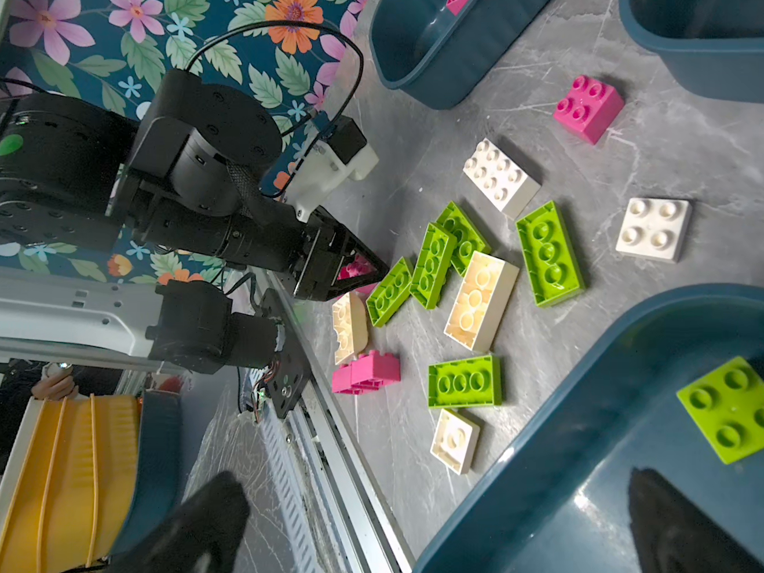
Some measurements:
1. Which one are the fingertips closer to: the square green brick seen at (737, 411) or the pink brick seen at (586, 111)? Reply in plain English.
Looks like the square green brick.
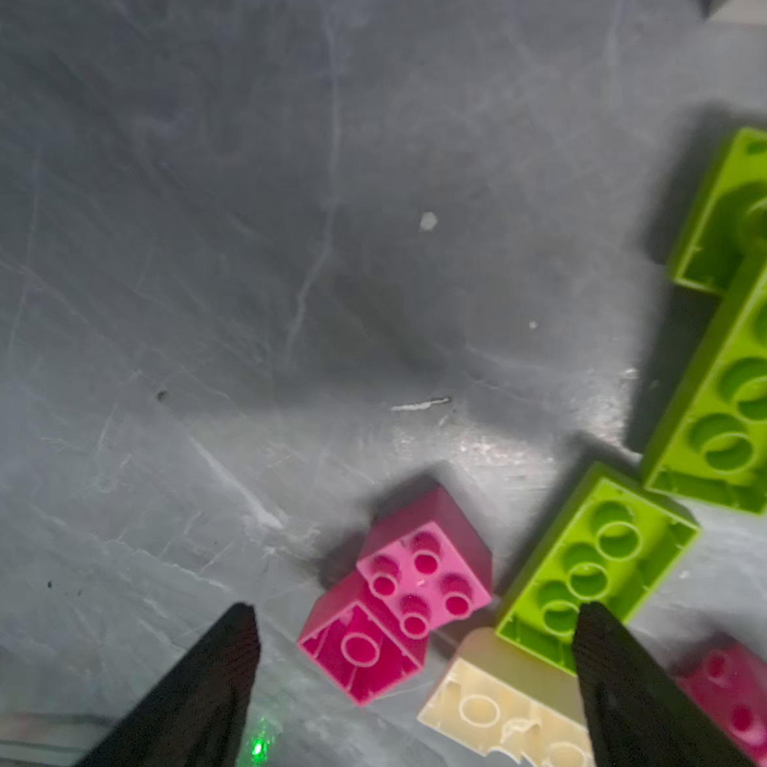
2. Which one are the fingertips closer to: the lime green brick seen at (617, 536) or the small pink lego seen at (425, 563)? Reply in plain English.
Looks like the small pink lego.
